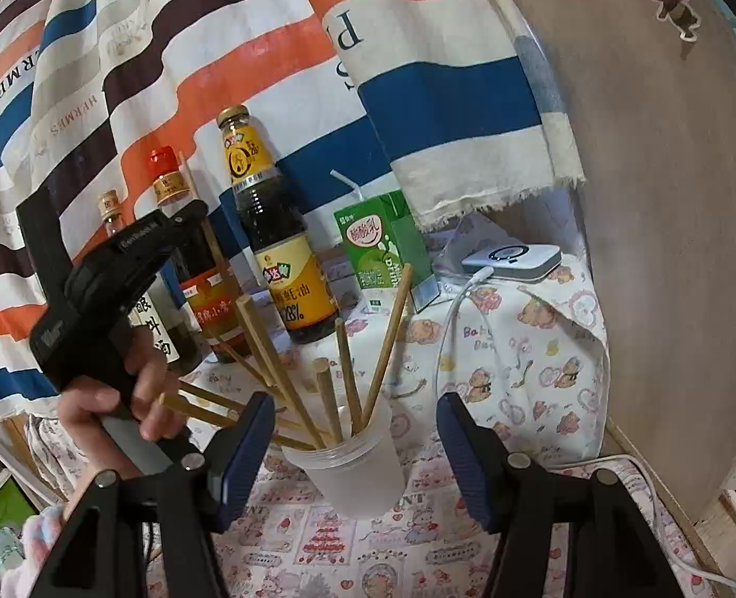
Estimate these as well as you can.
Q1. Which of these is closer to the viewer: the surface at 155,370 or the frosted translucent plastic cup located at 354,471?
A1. The surface at 155,370 sits closer.

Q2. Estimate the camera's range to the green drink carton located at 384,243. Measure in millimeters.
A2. The depth is 274 mm.

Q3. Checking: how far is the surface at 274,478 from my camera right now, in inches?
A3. I'd estimate 13.1 in.

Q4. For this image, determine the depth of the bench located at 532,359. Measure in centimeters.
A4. Maybe 28.1 cm.

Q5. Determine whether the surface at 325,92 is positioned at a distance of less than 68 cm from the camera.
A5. Yes.

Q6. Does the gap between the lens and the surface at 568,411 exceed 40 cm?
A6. No.

